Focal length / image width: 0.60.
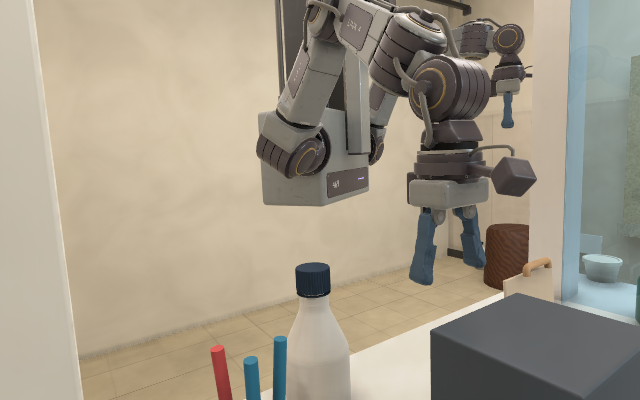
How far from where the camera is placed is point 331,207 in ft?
10.72

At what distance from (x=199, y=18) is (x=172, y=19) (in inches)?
6.97

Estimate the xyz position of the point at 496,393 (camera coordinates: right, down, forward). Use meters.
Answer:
(0.132, 0.145, 0.289)

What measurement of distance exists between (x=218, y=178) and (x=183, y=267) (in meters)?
0.65

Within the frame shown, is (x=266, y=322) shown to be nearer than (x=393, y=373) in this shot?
No

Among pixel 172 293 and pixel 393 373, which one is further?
pixel 172 293

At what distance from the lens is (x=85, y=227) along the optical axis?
7.462 ft

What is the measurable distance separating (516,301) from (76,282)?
99.07 inches

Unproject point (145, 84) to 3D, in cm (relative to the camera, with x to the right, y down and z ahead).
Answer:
(-108.1, -71.6, 239.6)

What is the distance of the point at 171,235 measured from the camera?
2.55 meters

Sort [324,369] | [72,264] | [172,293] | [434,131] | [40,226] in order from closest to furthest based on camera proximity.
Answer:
[40,226] → [434,131] → [324,369] → [72,264] → [172,293]

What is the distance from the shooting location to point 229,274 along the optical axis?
280.1 cm

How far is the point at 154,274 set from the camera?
98.86 inches

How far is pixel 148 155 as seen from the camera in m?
2.44

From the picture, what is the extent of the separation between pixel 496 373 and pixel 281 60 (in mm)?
860

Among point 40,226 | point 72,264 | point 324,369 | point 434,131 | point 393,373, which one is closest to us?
point 40,226

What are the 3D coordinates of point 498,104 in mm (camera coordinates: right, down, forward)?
(1646, -881, 3567)

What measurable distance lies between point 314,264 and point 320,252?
278.3 centimetres

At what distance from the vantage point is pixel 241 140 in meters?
2.77

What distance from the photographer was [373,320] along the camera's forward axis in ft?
8.77

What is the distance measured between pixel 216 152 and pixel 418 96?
2.46m

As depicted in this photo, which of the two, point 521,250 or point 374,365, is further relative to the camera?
point 521,250

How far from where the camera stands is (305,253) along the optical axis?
315.6 cm
